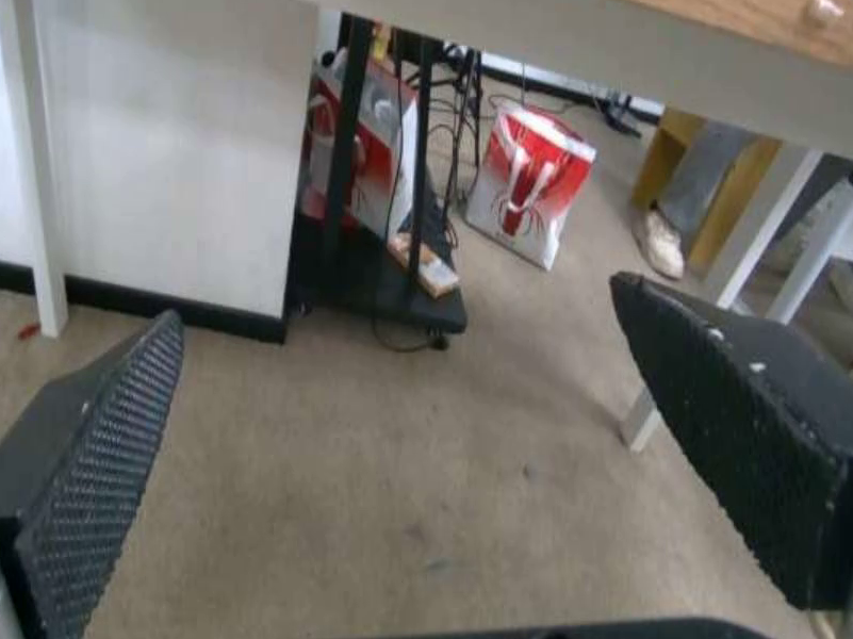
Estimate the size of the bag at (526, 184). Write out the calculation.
True span: about 27.4 cm
Endpoints: (481, 166), (572, 202)
Span in the image = sqrt((572 - 481)^2 + (202 - 166)^2) = 98 px
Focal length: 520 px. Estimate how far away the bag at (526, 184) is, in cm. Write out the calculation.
Distance = focal length * true span / span in the image = 520 * 27.4 / 98 = 145.4 cm
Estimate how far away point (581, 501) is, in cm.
100.4
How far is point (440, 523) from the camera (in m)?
0.895
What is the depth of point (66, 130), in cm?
90.1
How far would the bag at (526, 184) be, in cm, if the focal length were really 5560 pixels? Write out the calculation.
Distance = focal length * true span / span in the image = 5560 * 27.4 / 98 = 1554.5 cm
